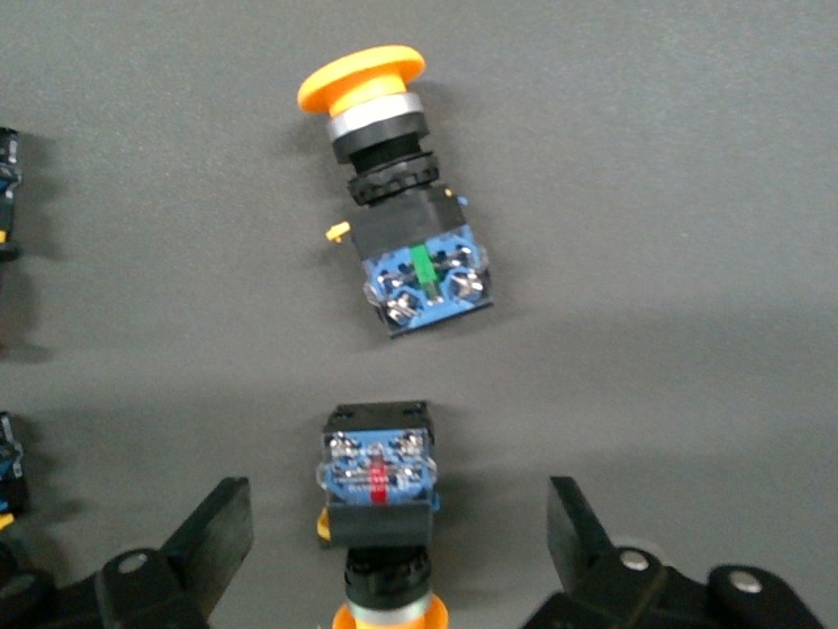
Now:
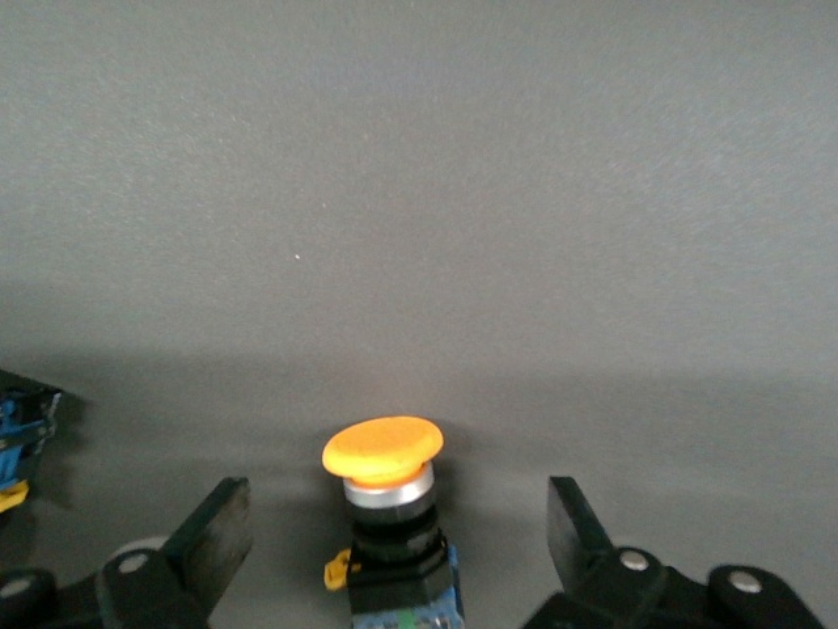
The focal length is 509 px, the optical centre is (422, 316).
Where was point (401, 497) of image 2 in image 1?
[386, 114]
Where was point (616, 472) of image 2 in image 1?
[626, 100]
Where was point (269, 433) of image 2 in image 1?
[241, 131]
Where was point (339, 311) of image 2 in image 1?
out of view
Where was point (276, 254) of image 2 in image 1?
out of view
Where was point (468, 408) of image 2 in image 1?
[449, 57]
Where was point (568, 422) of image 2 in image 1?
[563, 52]
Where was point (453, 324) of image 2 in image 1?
out of view
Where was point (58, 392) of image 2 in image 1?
[6, 129]
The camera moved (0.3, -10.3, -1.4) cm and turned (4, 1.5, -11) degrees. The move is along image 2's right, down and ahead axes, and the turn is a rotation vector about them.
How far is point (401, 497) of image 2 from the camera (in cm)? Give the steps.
In image 1: (386, 114)
Lens distortion: small
With the camera's turn undone = (386, 114) rotated by (-4, -1.5, 11) degrees = (409, 149)
Shift in y = 149 - 497 = -348 px
Pixels from centre = 149 - 316 = -167 px
Depth = (focal length · move down - pixels from centre · move ahead) / shift = (509 · (-10.3) - (-167) · (-1.4)) / (-348) = (-5242.7 - 233.8) / (-348) = -5476.5 / (-348) = 15.7 cm
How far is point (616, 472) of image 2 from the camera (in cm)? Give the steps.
In image 1: (626, 100)
Lens distortion: small
With the camera's turn undone = (626, 100) rotated by (-4, -1.5, 11) degrees = (639, 182)
Shift in y = 182 - 472 = -290 px
Pixels from centre = 182 - 316 = -134 px
Depth = (focal length · move down - pixels from centre · move ahead) / shift = (509 · (-10.3) - (-134) · (-1.4)) / (-290) = (-5242.7 - 187.6) / (-290) = -5430.3 / (-290) = 18.7 cm
